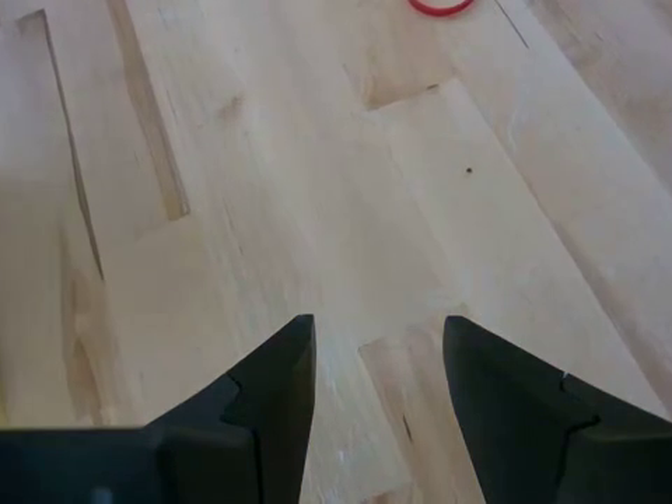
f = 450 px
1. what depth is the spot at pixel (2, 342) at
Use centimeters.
approximately 18.6 centimeters
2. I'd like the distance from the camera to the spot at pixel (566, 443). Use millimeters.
approximately 58 millimeters
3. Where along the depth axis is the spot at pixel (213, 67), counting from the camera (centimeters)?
approximately 21.9 centimeters
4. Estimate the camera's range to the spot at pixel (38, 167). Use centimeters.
approximately 21.3 centimeters
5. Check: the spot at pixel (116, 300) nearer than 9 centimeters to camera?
no
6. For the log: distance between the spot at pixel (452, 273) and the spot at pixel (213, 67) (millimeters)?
approximately 149 millimeters
